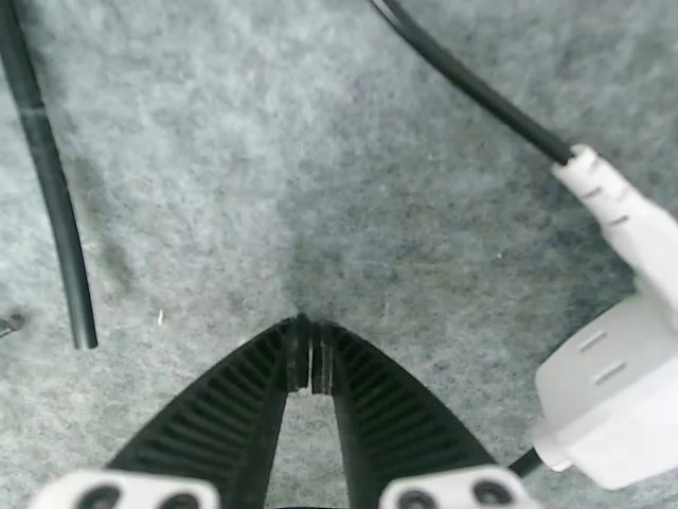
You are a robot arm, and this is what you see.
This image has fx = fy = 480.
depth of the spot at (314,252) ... 113 mm
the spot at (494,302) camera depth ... 116 mm
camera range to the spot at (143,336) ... 130 mm
